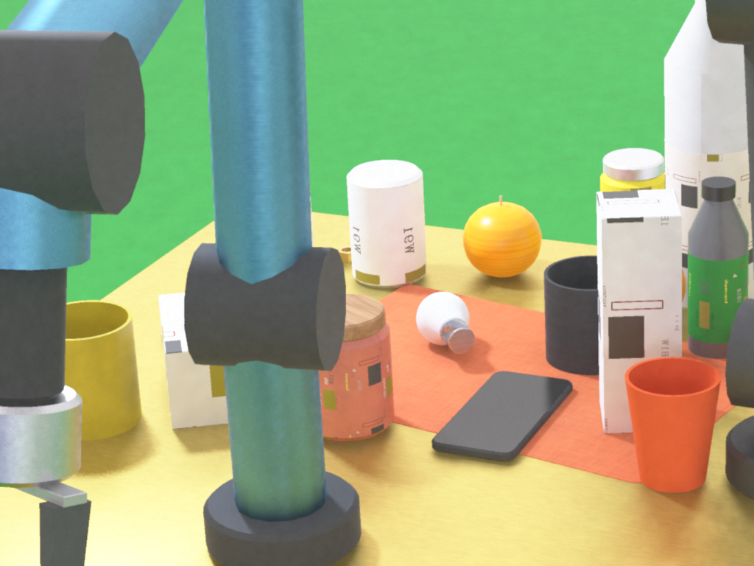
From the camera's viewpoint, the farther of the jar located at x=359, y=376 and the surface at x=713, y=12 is the jar located at x=359, y=376.
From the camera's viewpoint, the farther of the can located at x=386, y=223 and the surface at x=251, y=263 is the can located at x=386, y=223.
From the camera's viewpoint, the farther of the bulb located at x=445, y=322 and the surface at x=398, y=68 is the surface at x=398, y=68.
